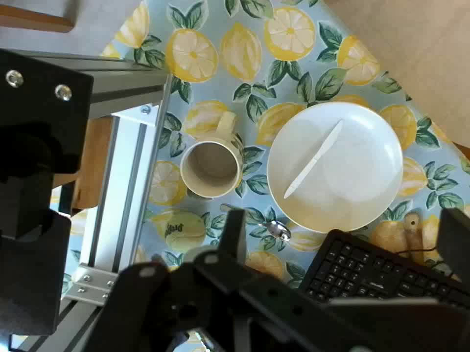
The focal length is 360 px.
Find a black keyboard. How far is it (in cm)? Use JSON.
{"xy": [355, 269], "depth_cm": 60.8}
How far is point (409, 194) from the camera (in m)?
0.613
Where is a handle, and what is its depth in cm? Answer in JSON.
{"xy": [225, 128], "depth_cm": 56.3}
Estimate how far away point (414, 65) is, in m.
1.283
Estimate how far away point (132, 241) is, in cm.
58.9
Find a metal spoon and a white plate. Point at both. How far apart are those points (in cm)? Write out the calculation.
Metal spoon: pixel (279, 231), depth ≈ 61.4 cm
White plate: pixel (344, 194), depth ≈ 60.5 cm
Gap in the image plane ≈ 12.7 cm
Depth gap = 61.4 - 60.5 = 0.9 cm
Total distance = sqrt(gap in the image plane^2 + depth gap^2) = sqrt(12.7^2 + 0.9^2) = 12.7 cm
